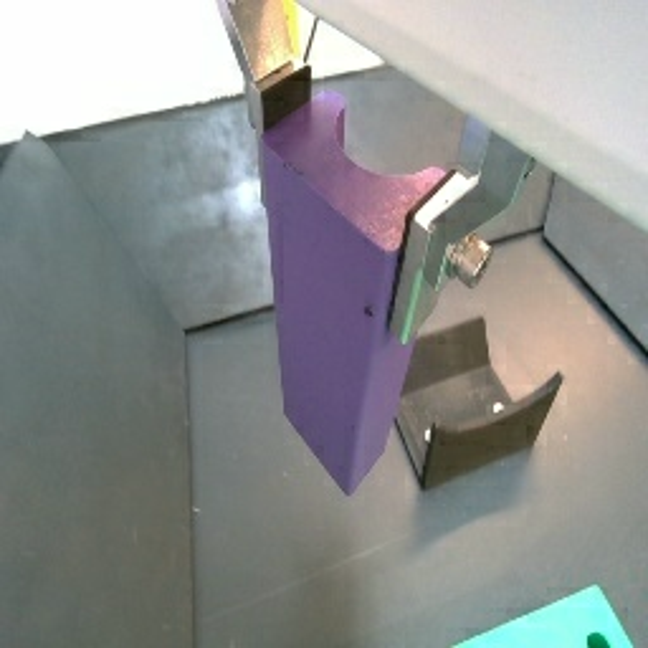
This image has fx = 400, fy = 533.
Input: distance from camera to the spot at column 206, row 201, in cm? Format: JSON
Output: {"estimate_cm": 48.6}
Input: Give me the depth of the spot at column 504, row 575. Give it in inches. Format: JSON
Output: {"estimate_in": 12.5}
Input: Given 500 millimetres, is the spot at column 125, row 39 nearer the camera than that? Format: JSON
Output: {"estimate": false}
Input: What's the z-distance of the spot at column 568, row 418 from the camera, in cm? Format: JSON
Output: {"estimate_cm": 39.5}
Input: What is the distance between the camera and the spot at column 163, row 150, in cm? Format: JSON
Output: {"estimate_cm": 48.0}
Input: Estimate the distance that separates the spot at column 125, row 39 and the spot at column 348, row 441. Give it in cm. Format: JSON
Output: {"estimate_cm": 66.7}
